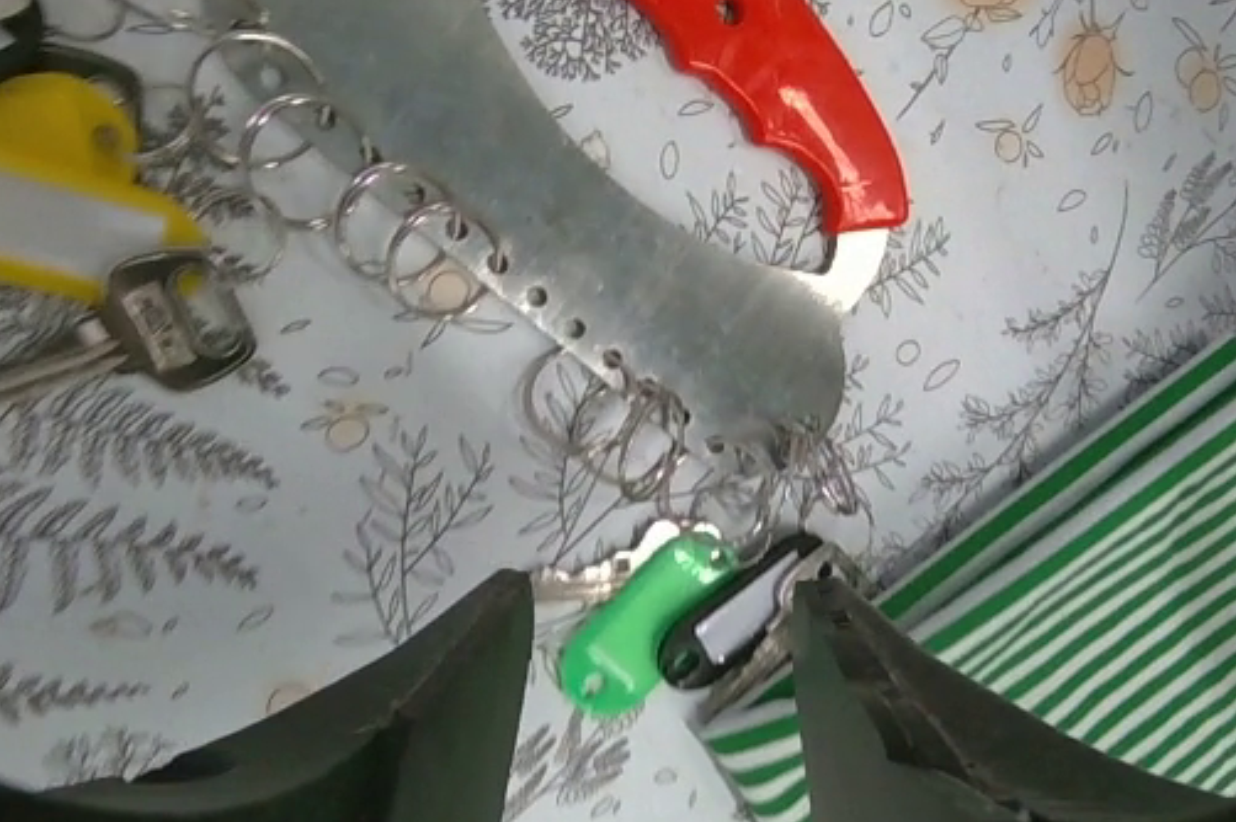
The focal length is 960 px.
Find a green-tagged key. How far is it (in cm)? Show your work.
Location: (611, 658)
Edges: (575, 702), (726, 544)
Span in pixels = √((726 − 575)² + (702 − 544)²) = 219 px
Real span ≈ 4.8 cm
Distance from the camera = focal length × real span ÷ span in pixels = 960 × 4.8 ÷ 219 = 21.0 cm
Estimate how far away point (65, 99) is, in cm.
15.7
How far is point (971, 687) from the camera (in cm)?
9.7
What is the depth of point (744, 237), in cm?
20.9
